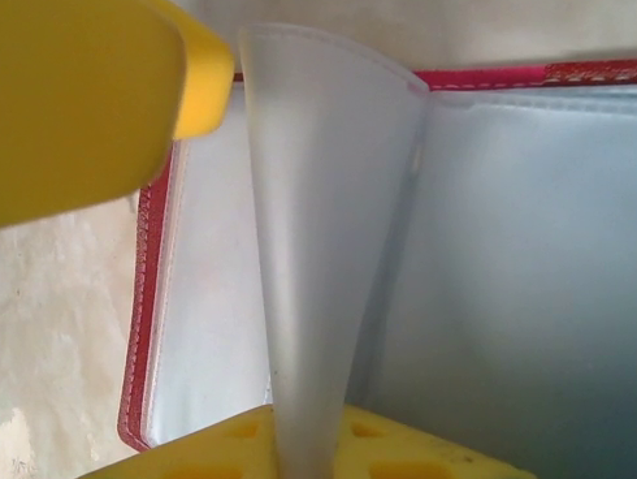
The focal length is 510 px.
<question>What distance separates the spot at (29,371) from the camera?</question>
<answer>208 millimeters</answer>
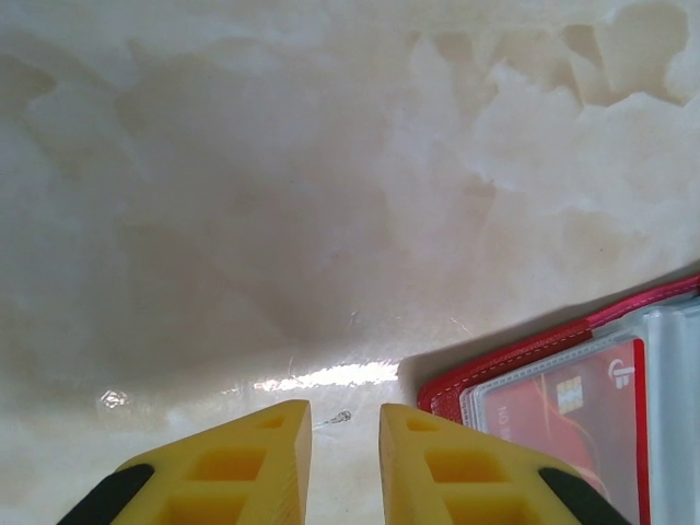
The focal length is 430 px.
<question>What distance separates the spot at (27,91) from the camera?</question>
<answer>88 millimeters</answer>
